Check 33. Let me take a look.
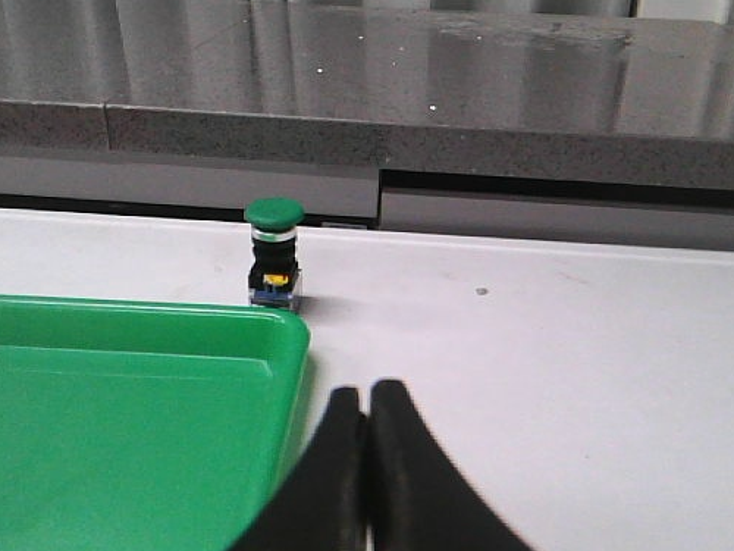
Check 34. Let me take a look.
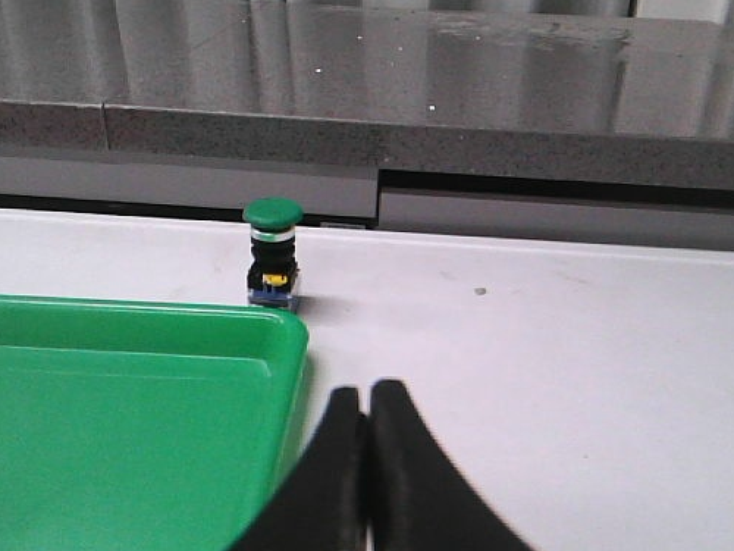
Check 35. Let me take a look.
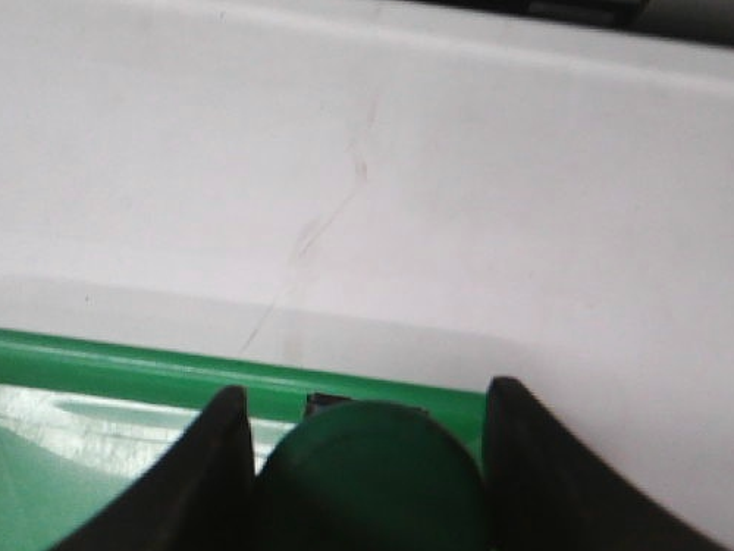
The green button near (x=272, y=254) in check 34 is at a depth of 18.2 in.
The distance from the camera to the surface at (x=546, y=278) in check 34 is 21.6 in.
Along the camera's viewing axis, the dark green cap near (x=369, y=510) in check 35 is 4.1 in out.
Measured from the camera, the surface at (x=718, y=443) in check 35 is 11.5 in away.
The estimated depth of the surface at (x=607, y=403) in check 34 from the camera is 16.7 in.
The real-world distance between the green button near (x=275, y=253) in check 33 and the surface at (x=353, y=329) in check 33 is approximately 2.9 in.
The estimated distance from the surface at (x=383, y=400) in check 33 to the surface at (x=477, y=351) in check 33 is 14.4 in.
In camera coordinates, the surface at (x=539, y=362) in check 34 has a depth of 18.0 in.
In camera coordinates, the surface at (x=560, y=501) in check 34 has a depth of 14.1 in.
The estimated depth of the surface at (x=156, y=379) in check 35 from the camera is 10.4 in.
